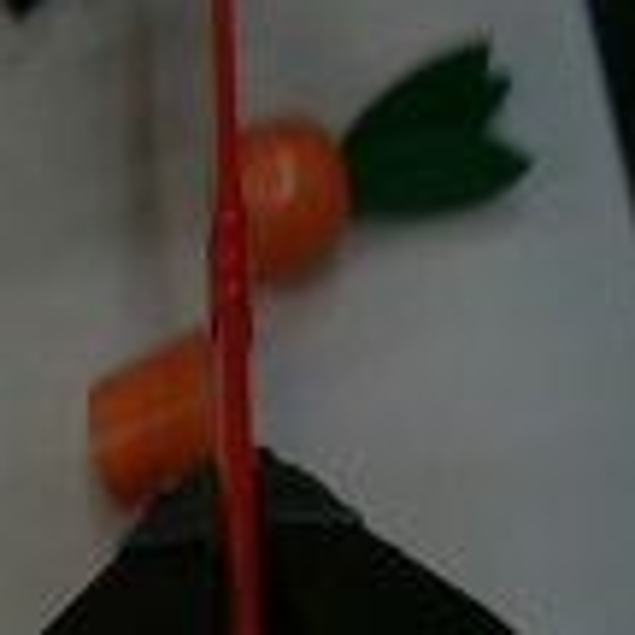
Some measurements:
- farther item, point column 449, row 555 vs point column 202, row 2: point column 202, row 2
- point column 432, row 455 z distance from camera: 0.288 m
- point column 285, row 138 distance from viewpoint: 0.279 m
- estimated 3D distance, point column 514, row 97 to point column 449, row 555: 0.113 m
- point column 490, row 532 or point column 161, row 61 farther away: point column 161, row 61
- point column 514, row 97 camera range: 0.312 m
